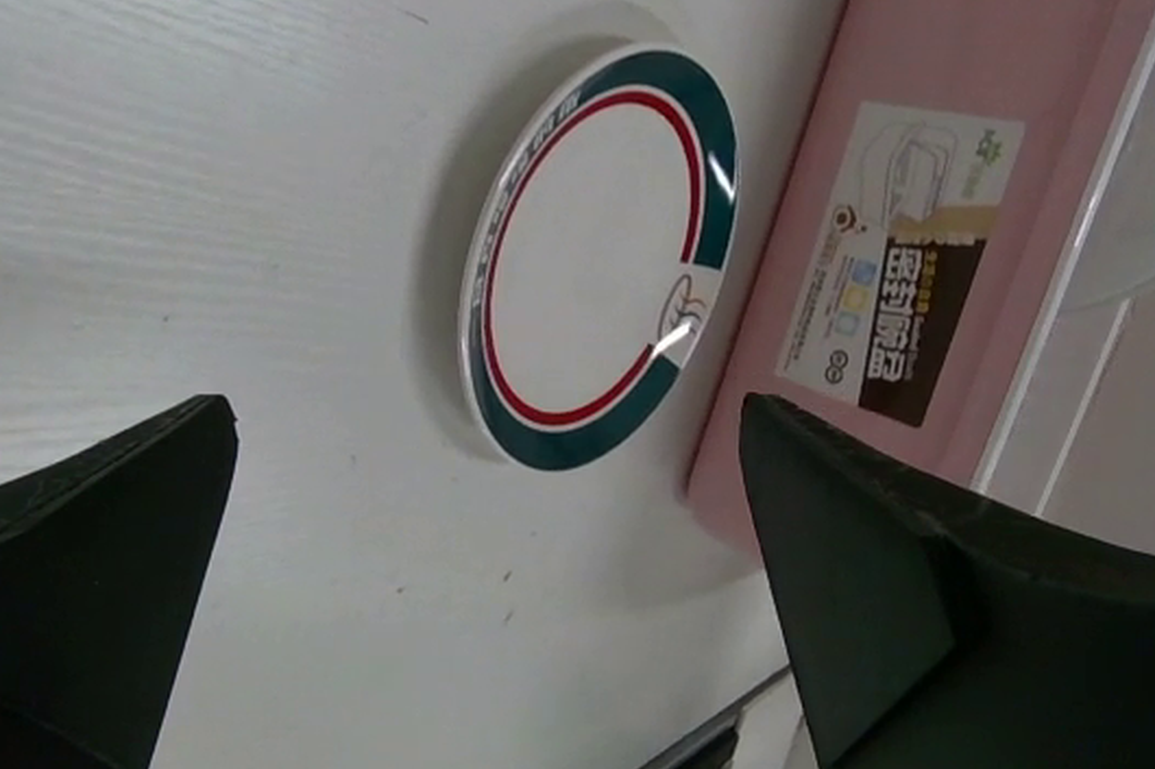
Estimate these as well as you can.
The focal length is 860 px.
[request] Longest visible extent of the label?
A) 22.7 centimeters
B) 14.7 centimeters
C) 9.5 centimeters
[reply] B
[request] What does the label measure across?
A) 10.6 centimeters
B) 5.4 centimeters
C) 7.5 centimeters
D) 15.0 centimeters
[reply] C
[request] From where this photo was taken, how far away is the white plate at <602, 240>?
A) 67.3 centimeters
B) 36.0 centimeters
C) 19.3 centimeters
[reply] B
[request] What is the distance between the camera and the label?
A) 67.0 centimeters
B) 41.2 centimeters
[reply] B
